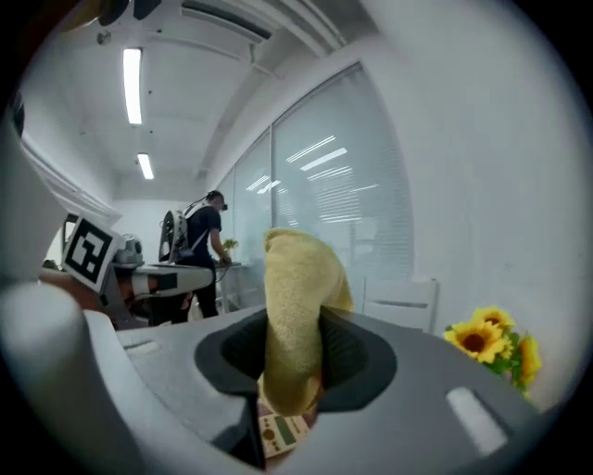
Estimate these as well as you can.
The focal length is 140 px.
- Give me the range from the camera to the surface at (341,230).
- I'd estimate 82.6 cm.
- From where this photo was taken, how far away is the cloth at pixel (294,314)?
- About 7.8 cm from the camera.
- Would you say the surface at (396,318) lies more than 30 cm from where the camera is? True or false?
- True.
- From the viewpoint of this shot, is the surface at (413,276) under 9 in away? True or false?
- False.
